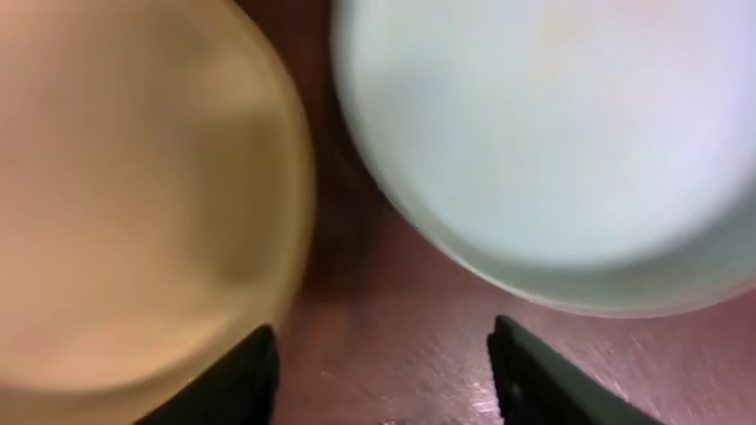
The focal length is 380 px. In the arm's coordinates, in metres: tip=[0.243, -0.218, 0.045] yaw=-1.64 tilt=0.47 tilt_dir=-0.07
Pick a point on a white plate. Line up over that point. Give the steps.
White plate: at (442, 98)
Going straight down, the gripper lands at: (374, 304)
Offset right in the picture ≈ 0.026 m
Offset up in the picture ≈ 0.082 m
Picture right, in the arm's axes = (cos(yaw), sin(yaw)) = (cos(-1.64), sin(-1.64)) = (-0.069, -0.998)
Picture up, in the arm's axes = (-sin(yaw), cos(yaw)) = (0.998, -0.069)
Move = offset right * picture right + offset up * picture up = 0.026 * (-0.069, -0.998) + 0.082 * (0.998, -0.069) = (0.080, -0.032) m
New position = tip + move = (0.243, -0.218) + (0.080, -0.032) = (0.323, -0.250) m
Distance to move = sqrt(0.080^2 + (-0.032)^2) = 0.086 m
Lined up before the move (within 0.02 m)? 0.086 >= 0.02, so no
